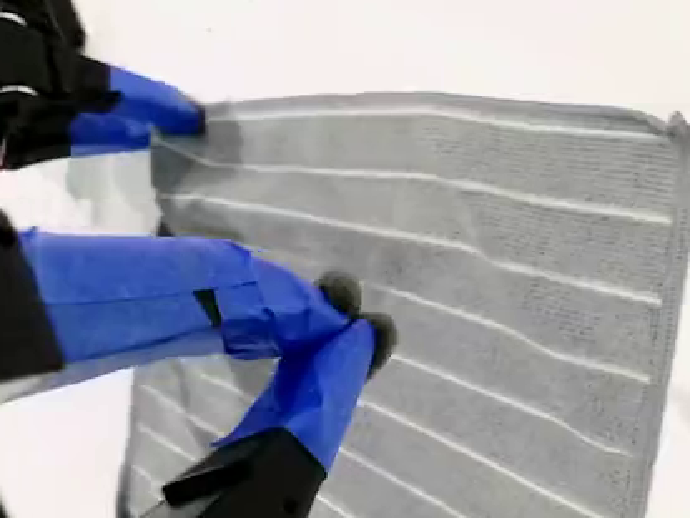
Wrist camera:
Please report the distance between the lens and pixel (438, 352).
(A) 18 centimeters
(B) 27 centimeters
(C) 11 centimeters
(B)

please estimate depth for the grey pinstriped towel at (499, 352)
(A) 59 centimeters
(B) 91 centimeters
(C) 39 centimeters
(D) 25 centimeters
(D)

30 centimeters — is pixel (687, 130) closer than that to the camera?
(A) Yes
(B) No
(A)

Distance of the grey pinstriped towel at (499, 352) relative to pixel (275, 131)?
(A) 22 centimeters
(B) 55 centimeters
(C) 14 centimeters
(D) 35 centimeters
(C)

Quick one: depth of pixel (644, 143)?
(A) 6 centimeters
(B) 21 centimeters
(C) 11 centimeters
(D) 3 centimeters
(B)

How far is pixel (536, 430) from me, looking through this camera?
(A) 14 centimeters
(B) 25 centimeters
(B)

How far is pixel (645, 203) away from pixel (569, 241) in centimeters? A rough figure will do.
3 centimeters

Is pixel (569, 241) nearer to the camera than pixel (275, 131), or the other way round?
(A) pixel (275, 131)
(B) pixel (569, 241)
(B)

